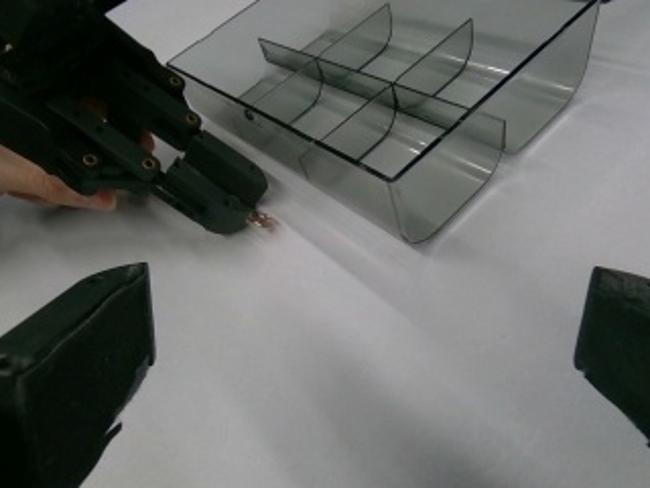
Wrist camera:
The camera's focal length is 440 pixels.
Compute the depth of the spot at pixel (573, 245) in camera coordinates. Tell me briefly.
Answer:
Maybe 16.3 cm.
What's the camera-distance offset of the spot at pixel (303, 234) beyond the spot at pixel (504, 434)? Answer in a sentence.
Answer:
The gap is 7.2 cm.
Measure the earring at (263, 220) to the spot at pixel (573, 245), straight line. Tell me briefly.
Answer:
About 13.3 cm.
If you measured straight from the spot at pixel (435, 267) to the spot at pixel (618, 324) with a ruler, what would you get? Answer in a sentence.
Answer:
It's about 9.8 cm.
From where this photo was taken, how far away is the earring at (263, 220)? Tell me briefly.
Answer:
Depth: 21.5 cm.
Roughly how far is the spot at pixel (504, 434) from the spot at pixel (303, 234) in the actual scene? Tell me briefly.
Answer:
Somewhere around 11.4 cm.
The spot at pixel (183, 352) is how far from the spot at pixel (187, 224)? Tell me briefly.
Answer:
Best guess: 7.5 cm.
I need to know: is the spot at pixel (618, 324) nearer the camera than the spot at pixel (435, 267) is? True or false?
Answer:
True
